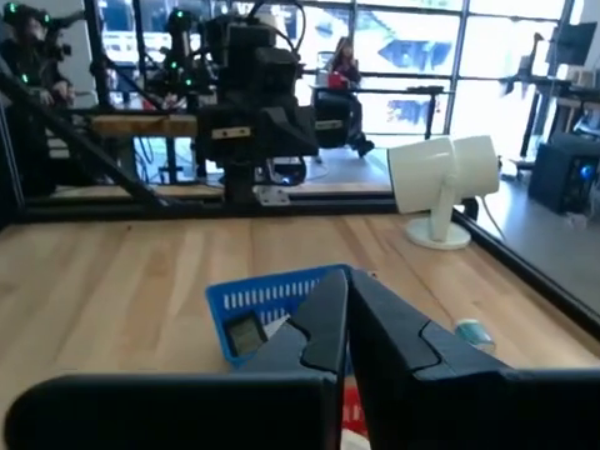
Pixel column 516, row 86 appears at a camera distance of 3744 millimetres.
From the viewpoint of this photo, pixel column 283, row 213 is 715 millimetres away.
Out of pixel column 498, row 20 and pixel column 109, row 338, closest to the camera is pixel column 109, row 338.
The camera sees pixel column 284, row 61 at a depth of 468 millimetres.
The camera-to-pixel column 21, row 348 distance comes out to 391 millimetres.
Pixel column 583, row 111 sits 3366 millimetres from the camera.
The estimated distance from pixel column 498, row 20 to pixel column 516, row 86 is 762 millimetres.
